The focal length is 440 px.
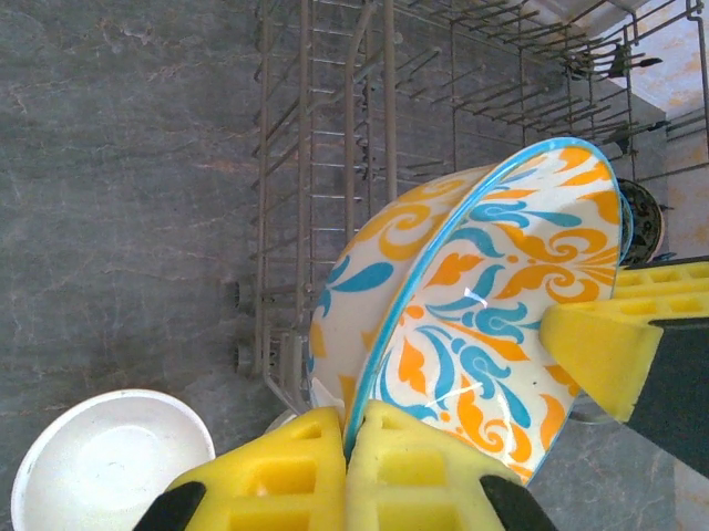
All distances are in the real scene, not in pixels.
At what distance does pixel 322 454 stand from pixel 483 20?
625 mm

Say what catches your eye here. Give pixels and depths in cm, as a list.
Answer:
- bowl [487,277]: 16.4 cm

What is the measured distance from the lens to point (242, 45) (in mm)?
410

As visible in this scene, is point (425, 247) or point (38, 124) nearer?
point (425, 247)

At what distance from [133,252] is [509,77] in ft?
1.674

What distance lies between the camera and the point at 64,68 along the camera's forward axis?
0.340 metres

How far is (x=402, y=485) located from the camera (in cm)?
7.2

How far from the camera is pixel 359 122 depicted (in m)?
0.460

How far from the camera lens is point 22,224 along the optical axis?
31.7cm

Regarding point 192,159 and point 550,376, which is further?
point 192,159

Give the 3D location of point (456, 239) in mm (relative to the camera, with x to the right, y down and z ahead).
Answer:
(38, -10, 154)

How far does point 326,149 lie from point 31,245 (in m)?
0.264

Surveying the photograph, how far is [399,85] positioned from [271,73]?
0.146m

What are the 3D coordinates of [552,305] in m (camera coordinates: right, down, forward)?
(0.074, 0.014, 0.159)

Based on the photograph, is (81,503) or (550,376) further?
(81,503)

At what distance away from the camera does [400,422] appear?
81 mm

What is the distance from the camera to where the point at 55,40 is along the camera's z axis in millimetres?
339

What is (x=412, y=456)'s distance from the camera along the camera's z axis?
0.071 meters
